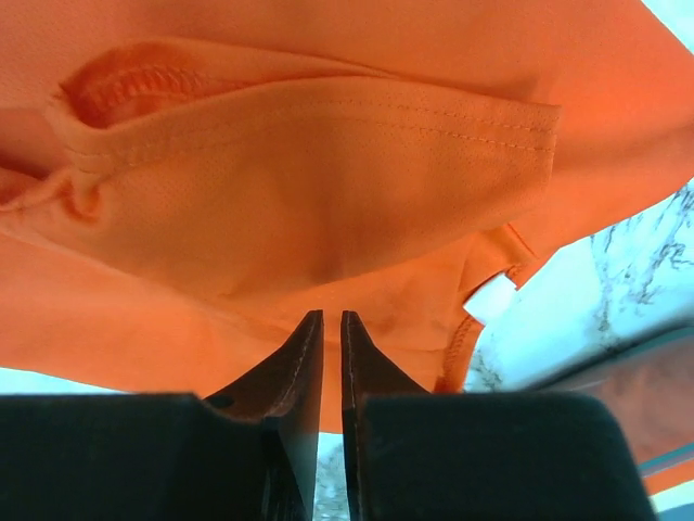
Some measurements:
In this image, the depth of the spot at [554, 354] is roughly 10.7 inches.
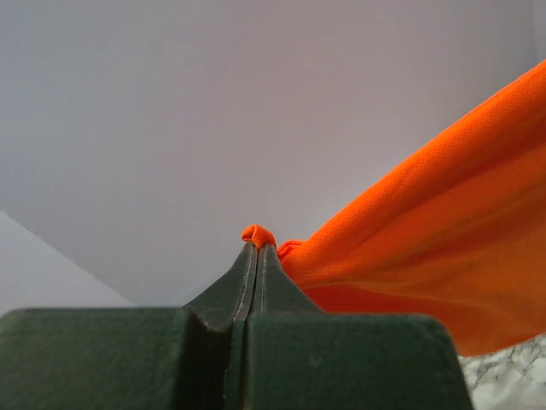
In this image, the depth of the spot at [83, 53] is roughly 22.2 inches.
